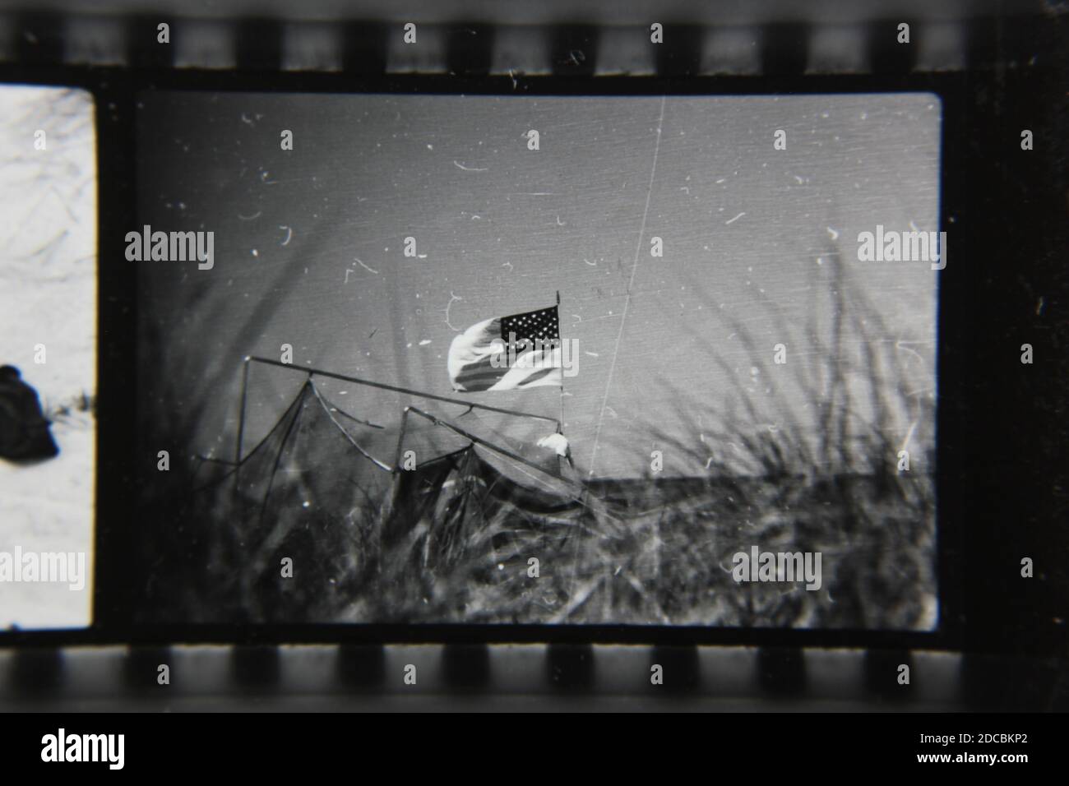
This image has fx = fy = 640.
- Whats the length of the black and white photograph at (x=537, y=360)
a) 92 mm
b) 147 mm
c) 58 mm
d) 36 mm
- d
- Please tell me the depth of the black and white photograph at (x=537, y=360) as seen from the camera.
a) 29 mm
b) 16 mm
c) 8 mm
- a
